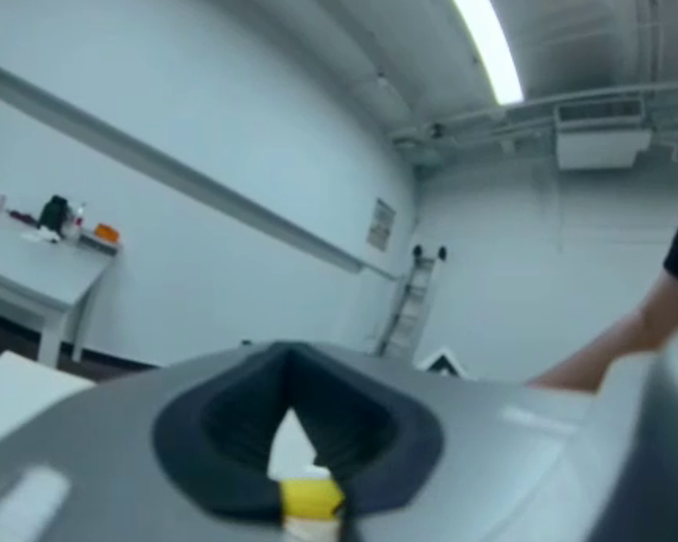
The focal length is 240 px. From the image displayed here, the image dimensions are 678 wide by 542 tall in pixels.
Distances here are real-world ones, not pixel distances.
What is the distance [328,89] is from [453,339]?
291.2cm

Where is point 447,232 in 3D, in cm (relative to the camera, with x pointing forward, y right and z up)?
(295.0, 137.3, 45.0)

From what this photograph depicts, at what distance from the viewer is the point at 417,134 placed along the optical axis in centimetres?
251.0

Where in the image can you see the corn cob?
[314,498]

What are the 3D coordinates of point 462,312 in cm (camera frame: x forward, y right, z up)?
(263.3, 137.5, -48.8)

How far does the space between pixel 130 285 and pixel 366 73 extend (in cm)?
266.9

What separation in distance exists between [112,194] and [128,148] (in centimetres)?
31.1

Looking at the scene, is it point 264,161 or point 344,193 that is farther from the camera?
point 344,193

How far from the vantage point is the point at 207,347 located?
164.1 cm

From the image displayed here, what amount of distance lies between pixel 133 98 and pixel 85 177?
576mm

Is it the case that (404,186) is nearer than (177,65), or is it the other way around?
(177,65)

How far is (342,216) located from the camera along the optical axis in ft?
7.45

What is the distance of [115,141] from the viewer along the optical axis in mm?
899

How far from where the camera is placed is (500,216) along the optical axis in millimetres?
2570

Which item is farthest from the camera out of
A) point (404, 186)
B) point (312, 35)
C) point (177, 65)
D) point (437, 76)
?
point (404, 186)

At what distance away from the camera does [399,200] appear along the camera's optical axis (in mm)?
2945

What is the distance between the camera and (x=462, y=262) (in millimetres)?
2764

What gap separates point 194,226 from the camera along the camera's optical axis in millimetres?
1396
